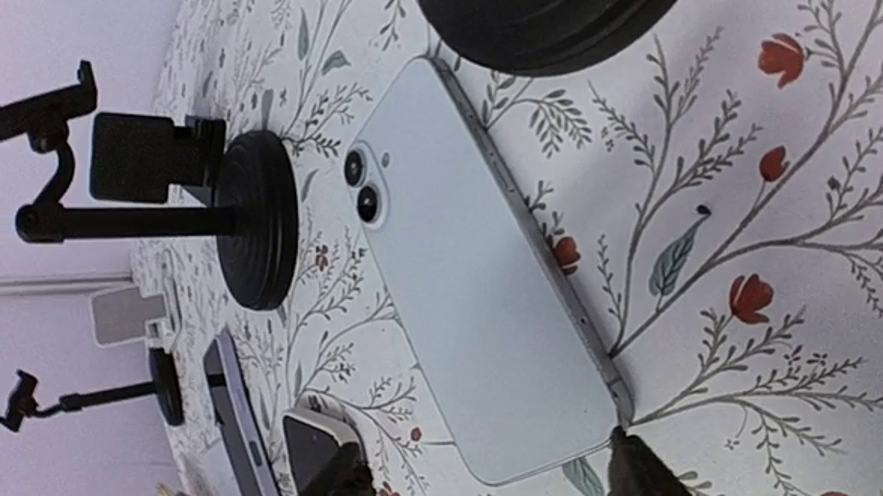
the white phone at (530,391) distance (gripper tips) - 0.05 metres
